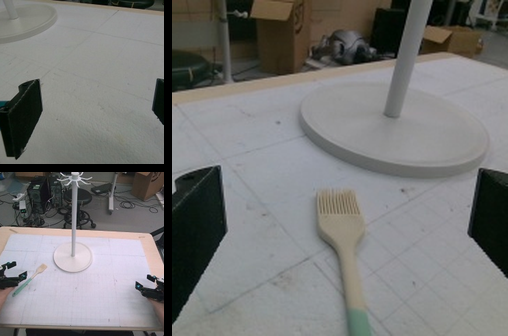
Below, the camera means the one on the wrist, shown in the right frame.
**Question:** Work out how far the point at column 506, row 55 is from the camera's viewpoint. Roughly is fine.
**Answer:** 334 cm.

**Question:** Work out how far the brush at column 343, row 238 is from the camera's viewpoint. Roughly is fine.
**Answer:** 20 cm.

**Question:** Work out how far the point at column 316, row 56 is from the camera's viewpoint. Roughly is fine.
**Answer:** 258 cm.

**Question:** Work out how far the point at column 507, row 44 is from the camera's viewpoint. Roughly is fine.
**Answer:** 383 cm.

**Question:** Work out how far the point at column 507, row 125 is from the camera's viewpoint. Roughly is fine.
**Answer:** 41 cm.

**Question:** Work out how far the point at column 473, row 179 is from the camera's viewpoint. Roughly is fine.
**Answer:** 29 cm.

